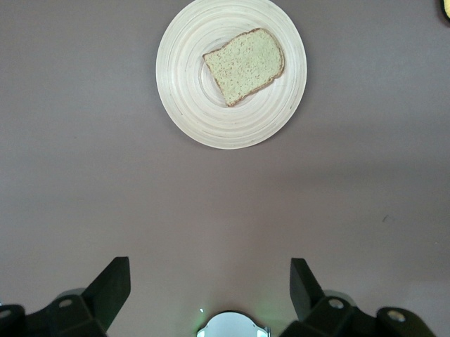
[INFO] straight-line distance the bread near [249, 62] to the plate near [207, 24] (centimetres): 11.5
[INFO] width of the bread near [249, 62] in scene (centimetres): 14.3
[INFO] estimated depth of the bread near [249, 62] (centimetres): 54.6
